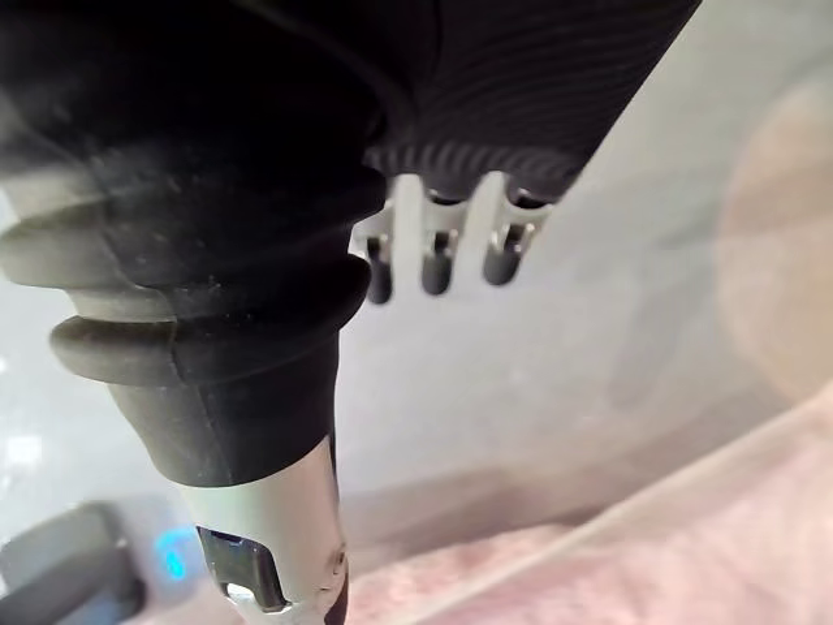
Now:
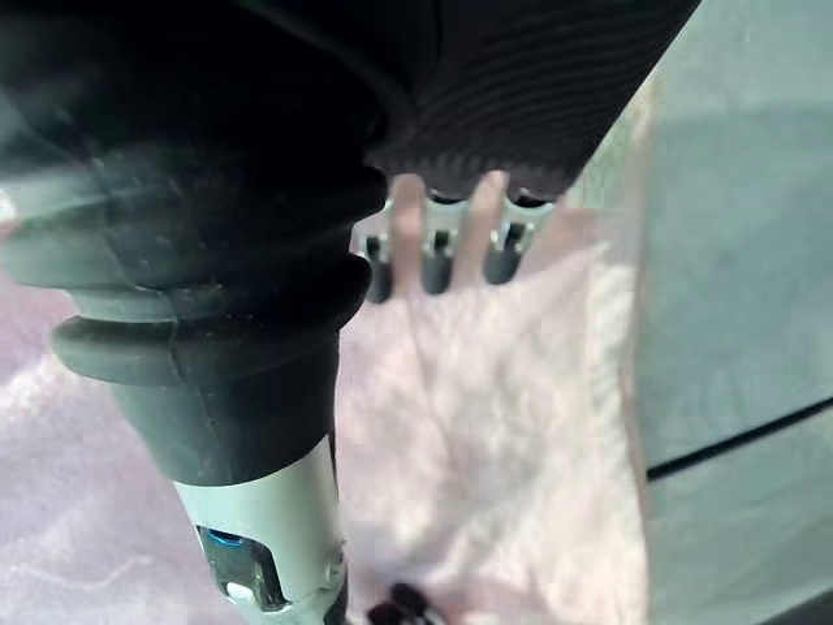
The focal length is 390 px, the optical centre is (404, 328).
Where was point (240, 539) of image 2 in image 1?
on the gripper
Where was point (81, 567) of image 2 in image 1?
out of view
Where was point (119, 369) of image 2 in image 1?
on the gripper
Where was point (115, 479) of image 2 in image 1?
out of view
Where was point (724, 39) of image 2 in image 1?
[803, 207]
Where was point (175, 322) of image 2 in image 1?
on the gripper
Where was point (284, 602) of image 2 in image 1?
on the gripper
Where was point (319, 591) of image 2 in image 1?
on the gripper
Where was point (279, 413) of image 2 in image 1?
on the gripper
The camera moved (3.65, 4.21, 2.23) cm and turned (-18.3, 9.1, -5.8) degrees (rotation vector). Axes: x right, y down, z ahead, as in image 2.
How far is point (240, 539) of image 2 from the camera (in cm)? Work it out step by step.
In image 1: it moves with the camera, so can't triangulate
Depth ≈ 8.3 cm
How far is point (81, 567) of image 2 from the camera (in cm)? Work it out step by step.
In image 1: out of view, so can't triangulate
Depth ≈ 27.5 cm
